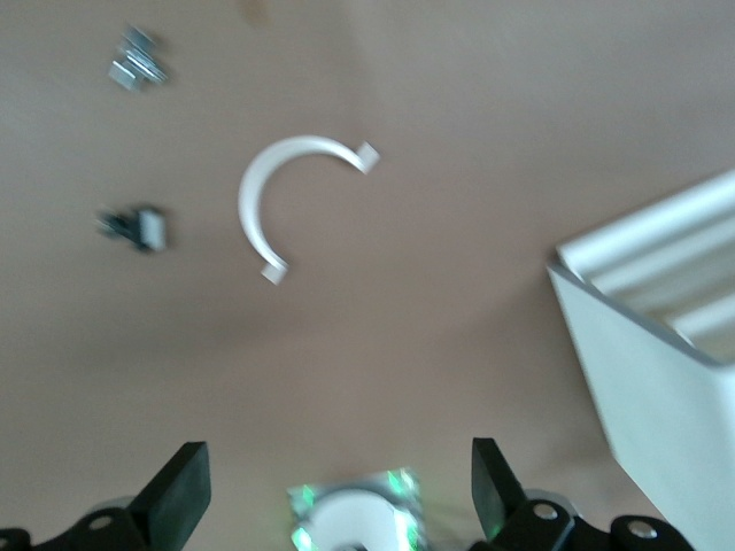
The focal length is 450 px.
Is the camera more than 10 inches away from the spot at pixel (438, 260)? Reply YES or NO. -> YES.
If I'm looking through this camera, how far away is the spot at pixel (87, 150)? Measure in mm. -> Maybe 492 millimeters.
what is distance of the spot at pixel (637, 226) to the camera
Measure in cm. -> It's about 55.3 centimeters away.
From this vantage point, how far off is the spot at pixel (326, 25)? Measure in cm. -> That's 47.3 centimeters.
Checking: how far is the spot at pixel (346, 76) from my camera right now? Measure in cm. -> The depth is 49.1 centimeters.
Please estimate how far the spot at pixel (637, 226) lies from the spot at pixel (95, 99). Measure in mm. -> About 649 millimeters apart.
